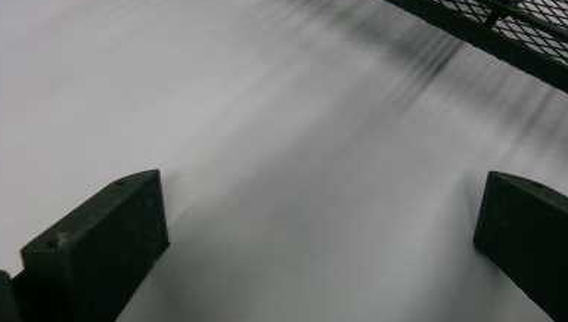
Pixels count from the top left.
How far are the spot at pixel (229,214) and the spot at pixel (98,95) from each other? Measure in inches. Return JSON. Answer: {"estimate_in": 3.1}
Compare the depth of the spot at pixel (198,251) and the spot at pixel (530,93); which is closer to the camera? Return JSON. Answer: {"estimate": "spot at pixel (198,251)"}
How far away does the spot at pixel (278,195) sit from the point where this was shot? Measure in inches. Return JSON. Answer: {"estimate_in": 4.4}
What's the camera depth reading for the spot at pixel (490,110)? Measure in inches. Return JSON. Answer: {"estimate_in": 4.9}
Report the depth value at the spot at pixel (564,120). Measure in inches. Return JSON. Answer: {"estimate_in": 4.7}
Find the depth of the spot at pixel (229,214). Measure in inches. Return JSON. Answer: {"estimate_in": 4.3}
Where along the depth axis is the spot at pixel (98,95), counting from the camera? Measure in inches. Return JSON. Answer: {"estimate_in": 5.3}
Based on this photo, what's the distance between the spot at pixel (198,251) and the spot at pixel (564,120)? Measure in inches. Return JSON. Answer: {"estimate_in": 5.7}
